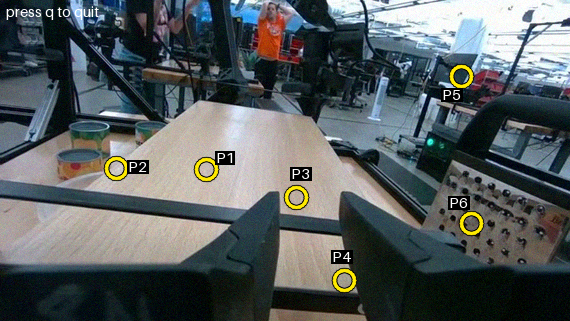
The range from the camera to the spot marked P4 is 14.3 cm.
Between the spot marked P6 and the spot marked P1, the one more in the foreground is the spot marked P1.
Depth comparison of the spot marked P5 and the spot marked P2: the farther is the spot marked P5.
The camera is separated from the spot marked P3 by 22.1 cm.
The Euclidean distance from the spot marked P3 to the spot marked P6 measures 19.0 cm.
